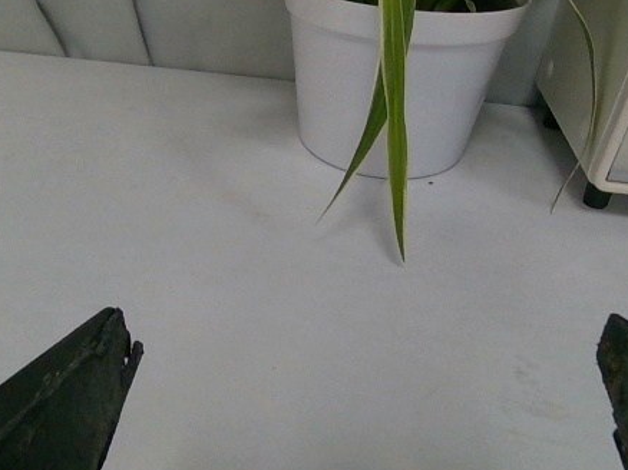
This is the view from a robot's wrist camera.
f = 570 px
Euclidean distance the spot at pixel (598, 15) to the spider plant at (397, 75) (centimeters)	21
the spot at pixel (377, 330) vs the spot at pixel (598, 15) farther	spot at pixel (598, 15)
proximity winner the spot at pixel (396, 437) vs the spider plant at (397, 75)	spot at pixel (396, 437)
the spot at pixel (46, 420) z distance from camera (centimeters)	7
